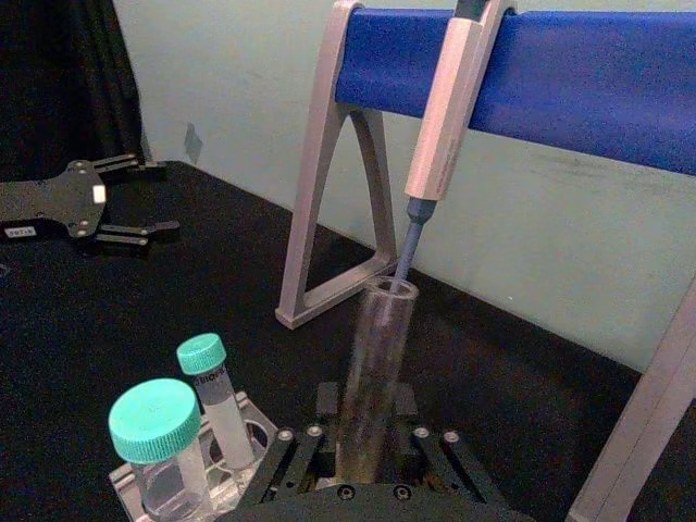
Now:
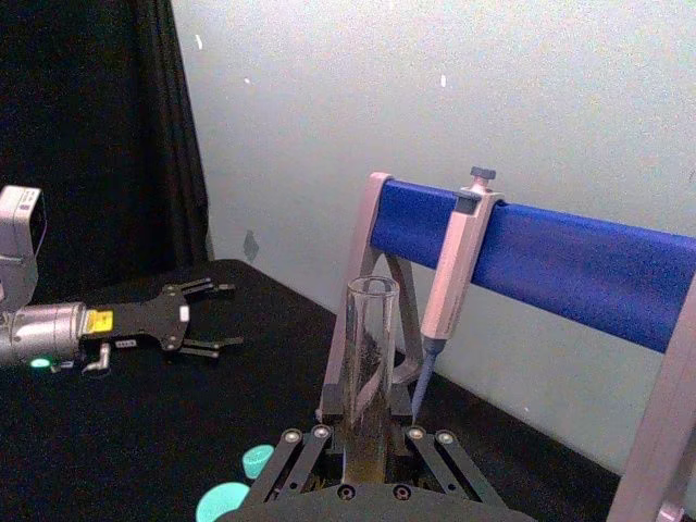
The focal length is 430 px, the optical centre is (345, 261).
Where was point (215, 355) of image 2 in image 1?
[143, 242]
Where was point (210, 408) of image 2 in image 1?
[149, 313]
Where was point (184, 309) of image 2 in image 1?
[99, 189]
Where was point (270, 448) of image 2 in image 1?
[214, 337]
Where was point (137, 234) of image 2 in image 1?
[55, 133]
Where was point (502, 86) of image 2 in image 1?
out of view
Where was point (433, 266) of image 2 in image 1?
[417, 114]
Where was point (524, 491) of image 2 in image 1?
[514, 379]
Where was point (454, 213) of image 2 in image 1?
[452, 20]
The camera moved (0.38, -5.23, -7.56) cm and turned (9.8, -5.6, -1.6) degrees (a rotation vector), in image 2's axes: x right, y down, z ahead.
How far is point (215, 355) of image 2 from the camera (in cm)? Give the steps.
In image 1: (143, 242)
Lens distortion: small
Without the rotation = (143, 242) rotated by (-9.8, 5.6, 1.6) degrees = (191, 310)
Disparity in y = 310 - 355 = -45 px
Pixels from centre = 310 - 261 = 49 px
Depth = (focal length * move down - pixels from centre * move ahead) / disparity = (430 * (-5.23) - 49 * (-7.56)) / (-45) = (-2248.9 - (-370.44)) / (-45) = -1878.46 / (-45) = 41.7 cm
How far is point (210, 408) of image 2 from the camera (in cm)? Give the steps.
In image 1: (149, 313)
Lens distortion: small
Without the rotation = (149, 313) rotated by (-9.8, 5.6, 1.6) degrees = (190, 381)
Disparity in y = 381 - 408 = -27 px
Pixels from centre = 381 - 261 = 120 px
Depth = (focal length * move down - pixels from centre * move ahead) / disparity = (430 * (-5.23) - 120 * (-7.56)) / (-27) = (-2248.9 - (-907.2)) / (-27) = -1341.7 / (-27) = 49.7 cm
